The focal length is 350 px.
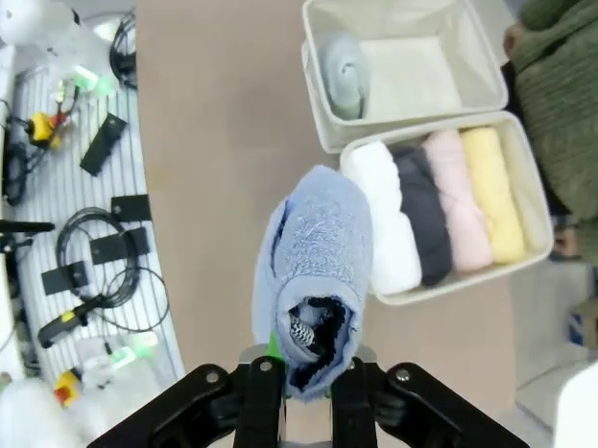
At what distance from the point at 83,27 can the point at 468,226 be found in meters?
0.888

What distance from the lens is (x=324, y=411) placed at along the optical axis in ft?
1.791

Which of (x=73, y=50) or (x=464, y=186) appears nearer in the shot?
(x=464, y=186)

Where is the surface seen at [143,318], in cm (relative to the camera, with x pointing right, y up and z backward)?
(-35.0, -21.0, -71.0)

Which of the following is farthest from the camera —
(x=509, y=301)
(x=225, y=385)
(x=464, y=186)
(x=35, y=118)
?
(x=35, y=118)

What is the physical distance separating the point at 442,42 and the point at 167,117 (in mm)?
526

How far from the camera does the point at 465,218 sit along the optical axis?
18.59 inches

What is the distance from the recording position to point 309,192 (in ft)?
0.494

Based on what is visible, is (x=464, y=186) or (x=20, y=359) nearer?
(x=464, y=186)

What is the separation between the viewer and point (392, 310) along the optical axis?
1.812 feet

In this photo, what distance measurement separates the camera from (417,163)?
482 millimetres

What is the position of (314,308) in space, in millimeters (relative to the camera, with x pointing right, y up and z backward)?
(5, -27, -111)

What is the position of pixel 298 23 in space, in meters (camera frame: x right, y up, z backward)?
(-0.002, 0.380, -0.585)

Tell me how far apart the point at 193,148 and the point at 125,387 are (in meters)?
0.475

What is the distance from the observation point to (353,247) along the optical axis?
0.410 ft

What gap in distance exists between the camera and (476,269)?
18.45 inches

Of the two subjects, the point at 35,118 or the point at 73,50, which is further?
the point at 35,118

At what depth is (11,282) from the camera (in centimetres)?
68.3

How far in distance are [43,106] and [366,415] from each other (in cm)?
103.7

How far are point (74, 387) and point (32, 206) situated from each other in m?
0.476

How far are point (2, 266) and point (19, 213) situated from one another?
150 millimetres

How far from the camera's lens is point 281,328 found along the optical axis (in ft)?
0.345

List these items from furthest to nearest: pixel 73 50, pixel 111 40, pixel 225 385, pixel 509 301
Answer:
pixel 111 40 → pixel 73 50 → pixel 509 301 → pixel 225 385
